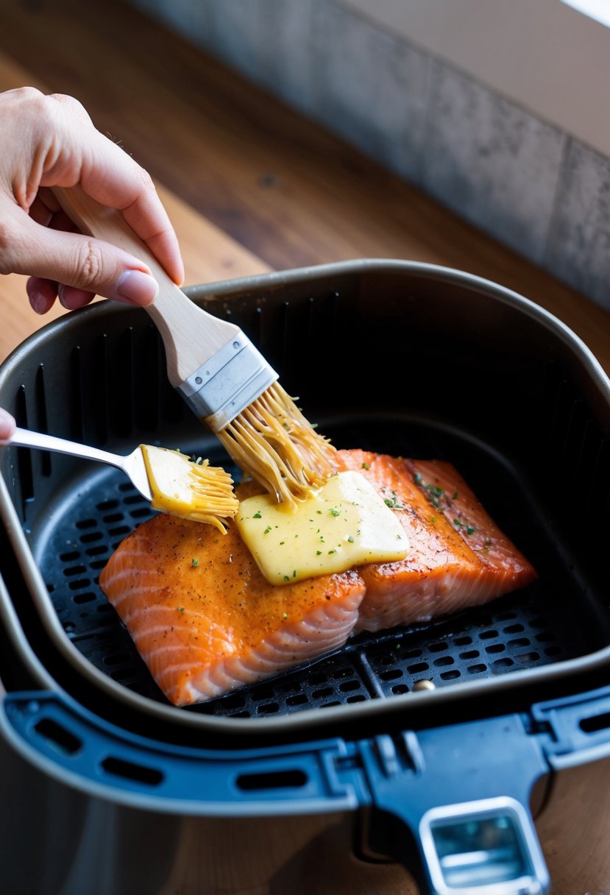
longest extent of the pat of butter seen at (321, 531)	5.9 centimeters
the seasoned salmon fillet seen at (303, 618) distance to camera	58.4 centimeters
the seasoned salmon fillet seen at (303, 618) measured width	6.8 centimeters
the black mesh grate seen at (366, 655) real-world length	21.0 centimeters
